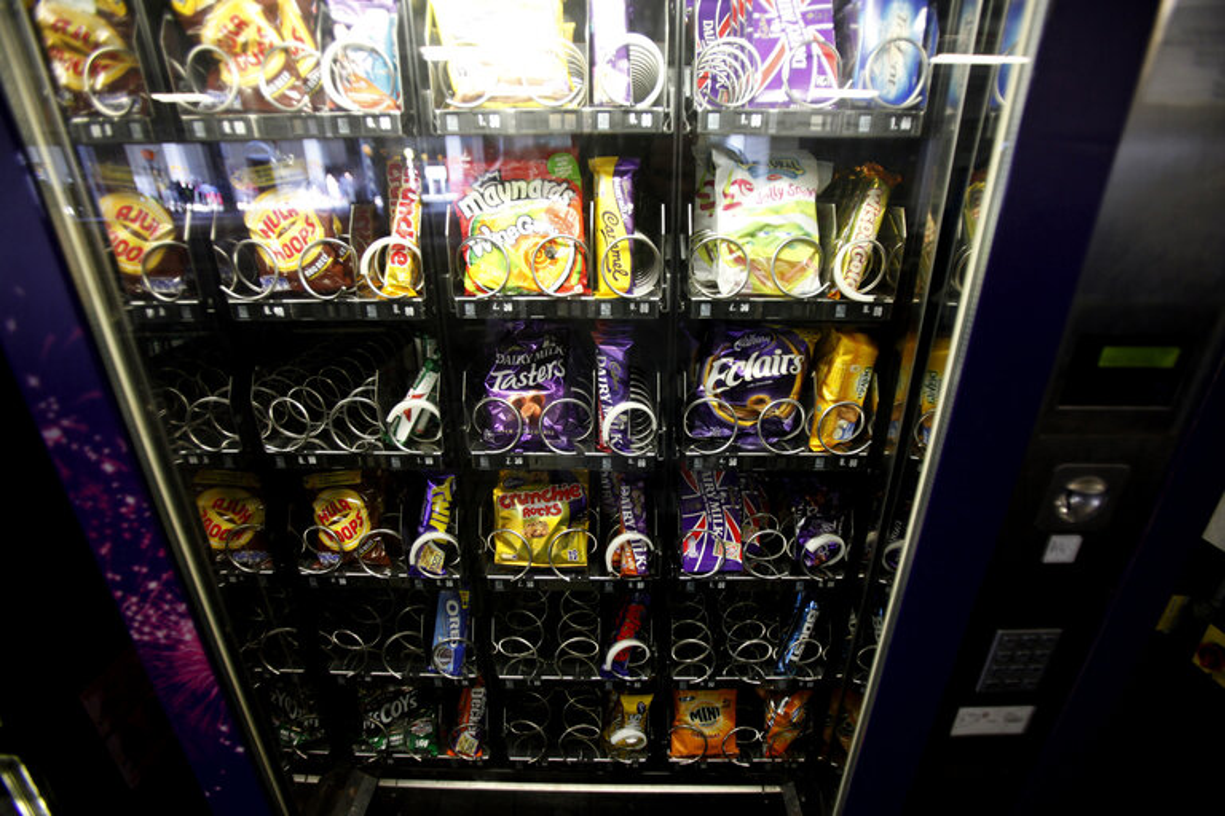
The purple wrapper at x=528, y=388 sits 88.1 cm from the camera.
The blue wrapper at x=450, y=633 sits 100.7 cm from the camera.
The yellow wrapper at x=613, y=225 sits 81.3 cm from the camera.
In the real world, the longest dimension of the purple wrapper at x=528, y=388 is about 16.6 cm.
